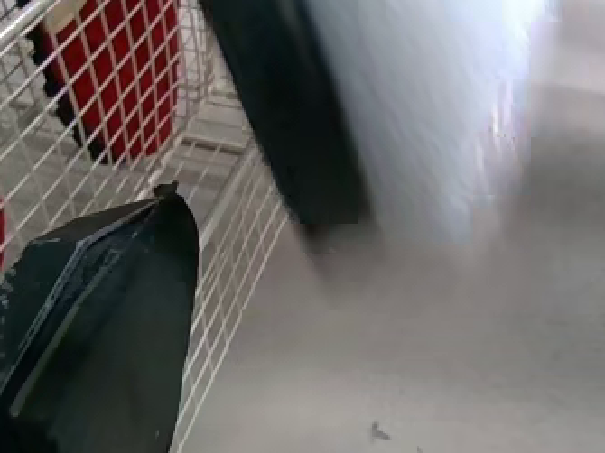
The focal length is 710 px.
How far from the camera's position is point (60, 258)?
72 millimetres

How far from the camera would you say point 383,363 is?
289mm

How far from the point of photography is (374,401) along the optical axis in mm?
277

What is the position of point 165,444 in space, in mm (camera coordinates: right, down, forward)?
(-16, 25, 86)

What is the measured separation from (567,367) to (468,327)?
0.139 feet

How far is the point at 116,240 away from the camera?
0.252 feet

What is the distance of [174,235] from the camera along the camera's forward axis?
0.293 feet

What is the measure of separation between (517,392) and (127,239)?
23.2 cm

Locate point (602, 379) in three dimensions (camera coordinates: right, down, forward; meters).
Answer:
(0.119, 0.061, 0.279)

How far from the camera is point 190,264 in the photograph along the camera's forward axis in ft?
0.31

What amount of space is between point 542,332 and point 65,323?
0.26 metres

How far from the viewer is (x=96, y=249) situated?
75mm

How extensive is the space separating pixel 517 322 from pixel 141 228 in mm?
247

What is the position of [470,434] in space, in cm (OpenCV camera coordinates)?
(6.3, 7.7, 26.6)

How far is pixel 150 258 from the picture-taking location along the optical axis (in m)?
0.08

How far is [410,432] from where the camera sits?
268mm
